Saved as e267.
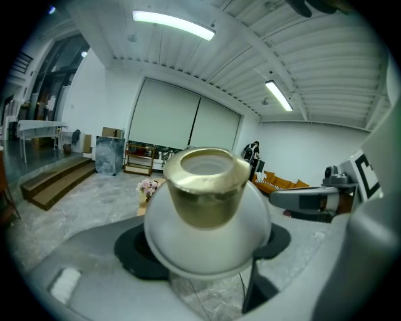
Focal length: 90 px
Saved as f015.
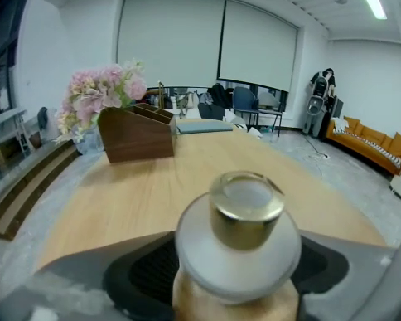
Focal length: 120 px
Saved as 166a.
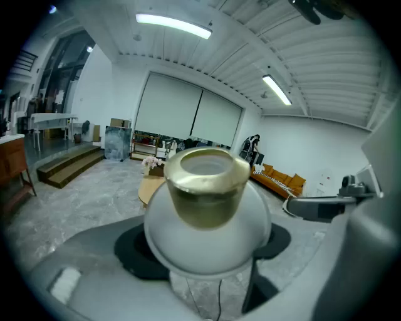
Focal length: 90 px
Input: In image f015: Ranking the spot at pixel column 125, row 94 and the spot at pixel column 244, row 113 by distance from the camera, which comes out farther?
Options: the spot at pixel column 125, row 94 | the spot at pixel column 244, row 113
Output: the spot at pixel column 244, row 113
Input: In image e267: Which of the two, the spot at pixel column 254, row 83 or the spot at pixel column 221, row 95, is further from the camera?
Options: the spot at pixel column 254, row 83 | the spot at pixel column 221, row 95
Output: the spot at pixel column 221, row 95
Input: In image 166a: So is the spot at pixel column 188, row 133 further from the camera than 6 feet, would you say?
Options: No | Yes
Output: Yes
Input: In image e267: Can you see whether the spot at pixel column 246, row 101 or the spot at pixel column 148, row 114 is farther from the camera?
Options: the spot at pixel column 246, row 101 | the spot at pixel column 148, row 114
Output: the spot at pixel column 246, row 101
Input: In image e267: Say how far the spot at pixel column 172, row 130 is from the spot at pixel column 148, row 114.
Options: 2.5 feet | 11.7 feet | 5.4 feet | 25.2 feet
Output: 2.5 feet
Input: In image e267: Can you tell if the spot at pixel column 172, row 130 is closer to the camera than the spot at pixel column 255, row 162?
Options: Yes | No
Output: Yes
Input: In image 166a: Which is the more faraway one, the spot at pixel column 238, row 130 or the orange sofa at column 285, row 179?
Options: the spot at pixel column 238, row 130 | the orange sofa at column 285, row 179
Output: the spot at pixel column 238, row 130
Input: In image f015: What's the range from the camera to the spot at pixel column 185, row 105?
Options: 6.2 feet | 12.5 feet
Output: 6.2 feet
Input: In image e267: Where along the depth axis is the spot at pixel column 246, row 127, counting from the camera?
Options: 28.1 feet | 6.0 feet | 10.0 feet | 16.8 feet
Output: 10.0 feet
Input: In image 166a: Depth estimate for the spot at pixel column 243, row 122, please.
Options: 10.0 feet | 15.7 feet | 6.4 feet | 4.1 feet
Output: 10.0 feet
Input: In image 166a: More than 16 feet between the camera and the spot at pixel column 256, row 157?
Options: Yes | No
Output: No
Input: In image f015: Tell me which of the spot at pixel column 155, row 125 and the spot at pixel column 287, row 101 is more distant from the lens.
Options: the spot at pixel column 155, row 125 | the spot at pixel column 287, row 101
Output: the spot at pixel column 287, row 101
